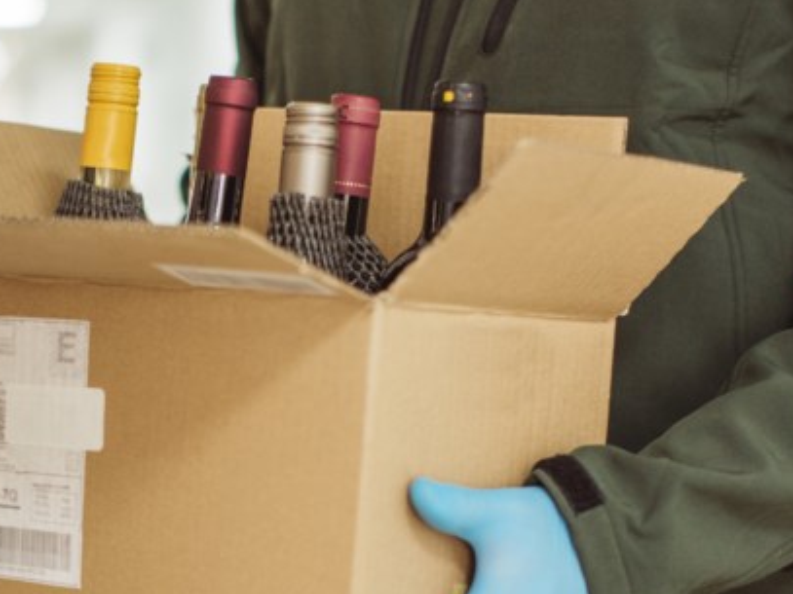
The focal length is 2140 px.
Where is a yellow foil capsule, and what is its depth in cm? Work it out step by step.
Pixel: (110, 123)
Opposite edges: (104, 184), (117, 65)
Apparent span = sqrt((117 - 104)**2 + (184 - 65)**2) = 120 px
True span ~ 6.5 cm
Distance from the camera = focal length * true span / apparent span = 2140 * 6.5 / 120 = 115.9 cm
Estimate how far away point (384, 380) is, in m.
1.039
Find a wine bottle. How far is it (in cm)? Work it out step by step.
Pixel: (449, 162)
Opposite edges: (386, 289), (474, 82)
Apparent span = sqrt((474 - 386)**2 + (289 - 82)**2) = 225 px
True span ~ 11.7 cm
Distance from the camera = focal length * true span / apparent span = 2140 * 11.7 / 225 = 111.3 cm
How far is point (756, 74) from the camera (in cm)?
120.8
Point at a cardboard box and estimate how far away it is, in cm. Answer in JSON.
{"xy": [252, 390], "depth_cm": 107.7}
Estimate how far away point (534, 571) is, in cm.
107.2
